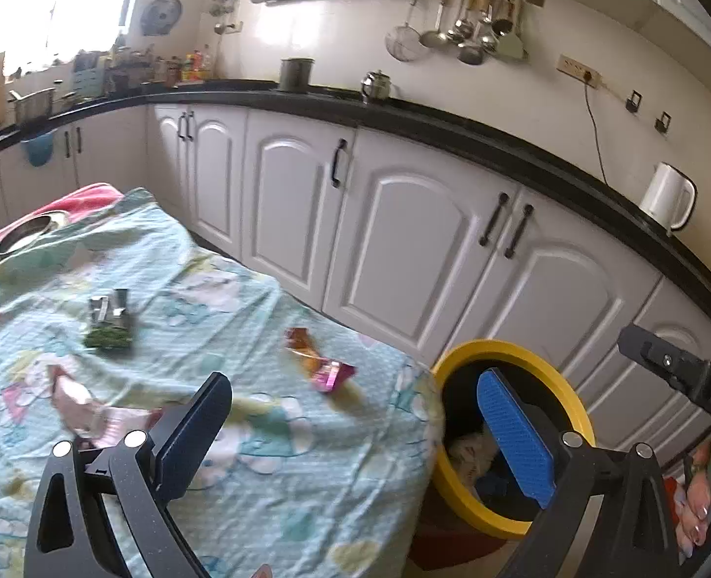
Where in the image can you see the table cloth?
[19,481]

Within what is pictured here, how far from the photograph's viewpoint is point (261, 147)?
81.8 cm

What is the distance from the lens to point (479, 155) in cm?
52.4

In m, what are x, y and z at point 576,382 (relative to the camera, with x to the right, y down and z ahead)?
(0.581, 0.241, 0.610)

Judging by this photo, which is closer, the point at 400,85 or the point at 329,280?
the point at 329,280

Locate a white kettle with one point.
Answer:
(668, 203)

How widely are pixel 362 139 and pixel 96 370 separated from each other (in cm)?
67.8

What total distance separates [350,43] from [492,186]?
3.381 ft

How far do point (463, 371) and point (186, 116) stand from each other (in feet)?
4.18

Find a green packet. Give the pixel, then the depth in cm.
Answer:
(107, 320), 20.8 cm

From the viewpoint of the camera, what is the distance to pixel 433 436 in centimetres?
22.2

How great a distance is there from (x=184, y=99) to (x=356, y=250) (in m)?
0.93

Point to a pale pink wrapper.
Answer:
(86, 412)

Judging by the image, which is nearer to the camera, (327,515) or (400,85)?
(327,515)

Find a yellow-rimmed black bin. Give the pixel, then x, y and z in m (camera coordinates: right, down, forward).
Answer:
(567, 398), at (0.310, 0.157, 0.340)

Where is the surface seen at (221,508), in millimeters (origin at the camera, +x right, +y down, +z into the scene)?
(-84, 138, 140)

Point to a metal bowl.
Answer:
[27,232]

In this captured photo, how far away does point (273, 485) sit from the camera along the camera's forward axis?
162 mm

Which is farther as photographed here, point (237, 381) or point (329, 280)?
point (329, 280)

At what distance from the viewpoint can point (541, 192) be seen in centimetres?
49.7

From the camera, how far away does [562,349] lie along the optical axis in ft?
1.99

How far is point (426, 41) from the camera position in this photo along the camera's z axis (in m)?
0.85

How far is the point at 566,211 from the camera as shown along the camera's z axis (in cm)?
48.5
